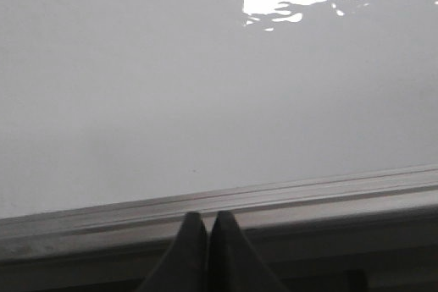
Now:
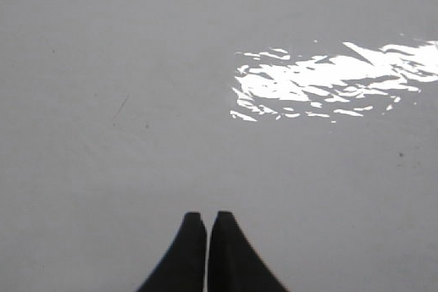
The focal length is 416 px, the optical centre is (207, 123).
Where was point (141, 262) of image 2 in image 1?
[132, 116]
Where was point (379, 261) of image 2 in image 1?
[400, 96]
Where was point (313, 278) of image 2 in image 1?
[323, 119]
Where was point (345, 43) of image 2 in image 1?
out of view
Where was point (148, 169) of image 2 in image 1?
[131, 16]
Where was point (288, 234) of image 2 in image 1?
[294, 75]
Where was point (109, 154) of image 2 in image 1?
[85, 2]
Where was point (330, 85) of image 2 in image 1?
out of view
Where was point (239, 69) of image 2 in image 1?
out of view
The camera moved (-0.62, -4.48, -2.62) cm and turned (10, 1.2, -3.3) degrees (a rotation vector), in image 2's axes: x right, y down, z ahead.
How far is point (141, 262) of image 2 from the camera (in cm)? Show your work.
Same point in image 1: (132, 116)
Lens distortion: small
Corrected for the turn = (132, 116) rotated by (-10, -1.2, 3.3) degrees = (120, 185)
Disparity in y = 185 - 262 = -77 px
Pixels from centre = 185 - 123 = 62 px
Depth = (focal length * move down - pixels from centre * move ahead) / disparity = (416 * (-4.48) - 62 * (-2.62)) / (-77) = (-1863.68 - (-162.44)) / (-77) = -1701.24 / (-77) = 22.1 cm
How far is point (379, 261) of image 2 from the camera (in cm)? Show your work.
Same point in image 1: (400, 96)
Lens distortion: small
Corrected for the turn = (400, 96) rotated by (-10, -1.2, 3.3) degrees = (390, 180)
Disparity in y = 180 - 261 = -81 px
Pixels from centre = 180 - 123 = 57 px
Depth = (focal length * move down - pixels from centre * move ahead) / disparity = (416 * (-4.48) - 57 * (-2.62)) / (-81) = (-1863.68 - (-149.34)) / (-81) = -1714.34 / (-81) = 21.2 cm
